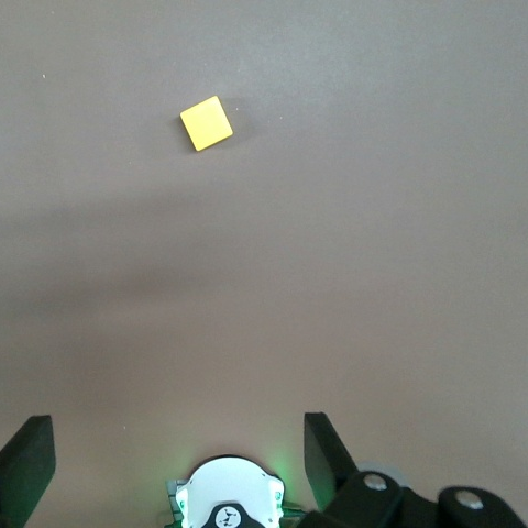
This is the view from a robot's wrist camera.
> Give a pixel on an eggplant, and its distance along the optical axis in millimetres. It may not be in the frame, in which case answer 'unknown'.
unknown
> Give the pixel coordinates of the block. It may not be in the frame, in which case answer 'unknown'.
(208, 122)
